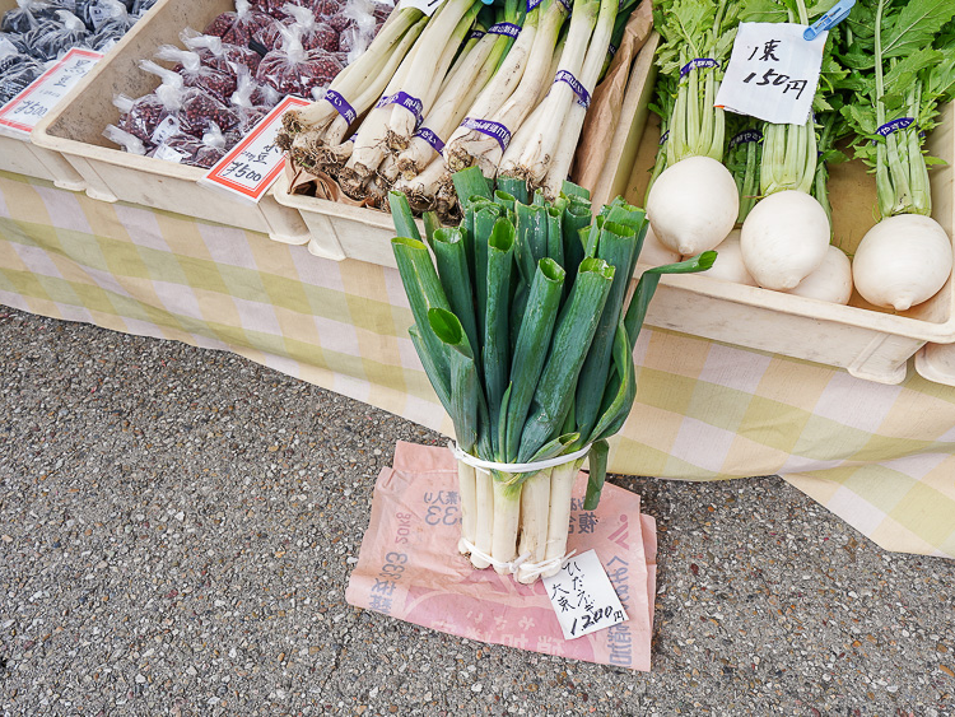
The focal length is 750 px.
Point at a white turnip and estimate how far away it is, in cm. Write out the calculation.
Position in the image: (902, 261)
Edges: (858, 294), (944, 231)
Apparent size = √((944 - 858)² + (294 - 231)²) = 107 px
Physical size ≈ 11.6 cm
Distance = focal length · physical size / apparent size = 750 · 11.6 / 107 = 81.3 cm
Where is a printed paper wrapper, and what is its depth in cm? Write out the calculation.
Position in the image: (489, 597)
Edges: (364, 536), (652, 603)
Apparent size = √((652 - 364)² + (603 - 536)²) = 296 px
Physical size ≈ 40.6 cm
Distance = focal length · physical size / apparent size = 750 · 40.6 / 296 = 102.9 cm
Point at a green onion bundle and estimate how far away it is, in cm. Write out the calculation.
Position in the image: (527, 350)
Edges: (523, 182), (527, 580)
Apparent size = √((527 - 523)² + (580 - 182)²) = 398 px
Physical size ≈ 38.1 cm
Distance = focal length · physical size / apparent size = 750 · 38.1 / 398 = 71.8 cm
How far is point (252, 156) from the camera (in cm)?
94.7
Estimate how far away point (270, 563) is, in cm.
108.6
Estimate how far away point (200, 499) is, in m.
1.156
